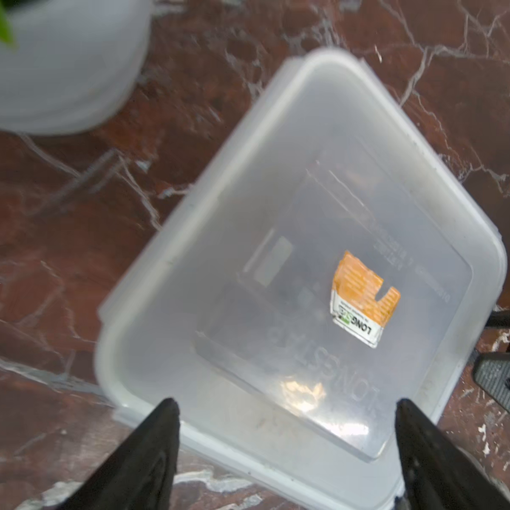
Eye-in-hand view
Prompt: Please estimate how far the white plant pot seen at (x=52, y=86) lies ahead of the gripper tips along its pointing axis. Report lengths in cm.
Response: The white plant pot seen at (x=52, y=86): 4.0 centimetres.

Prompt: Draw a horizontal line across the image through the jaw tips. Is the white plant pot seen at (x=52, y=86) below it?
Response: No.

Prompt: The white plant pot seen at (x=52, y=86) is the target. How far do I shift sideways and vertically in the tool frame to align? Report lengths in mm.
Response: It's 75 millimetres to the left and 92 millimetres up in the gripper's frame.

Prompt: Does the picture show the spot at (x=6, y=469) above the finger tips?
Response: No.

